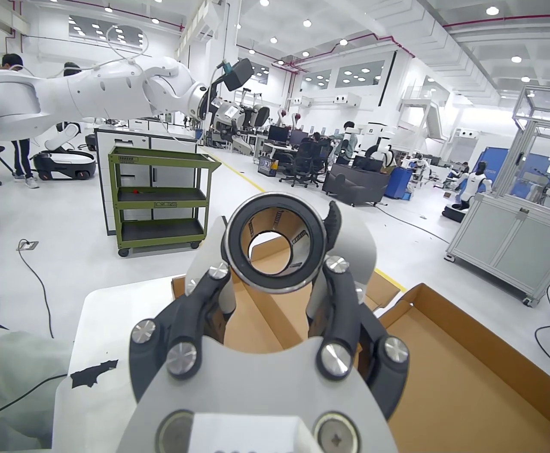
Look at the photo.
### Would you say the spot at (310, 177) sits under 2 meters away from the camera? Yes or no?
no

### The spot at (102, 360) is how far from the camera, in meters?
approximately 0.386 meters

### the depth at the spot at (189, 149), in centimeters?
approximately 159.8 centimeters

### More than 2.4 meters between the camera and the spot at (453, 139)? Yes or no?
yes

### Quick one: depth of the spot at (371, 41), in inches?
approximately 208.8 inches

